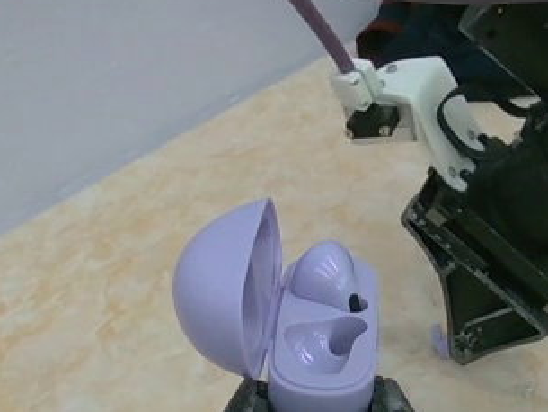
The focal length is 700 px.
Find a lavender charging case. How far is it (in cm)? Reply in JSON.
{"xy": [241, 313], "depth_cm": 11.9}
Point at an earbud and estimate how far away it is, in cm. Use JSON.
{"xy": [324, 270], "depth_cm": 14.2}
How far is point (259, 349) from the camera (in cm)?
12.9
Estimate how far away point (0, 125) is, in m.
0.58
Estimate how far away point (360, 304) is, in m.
0.14
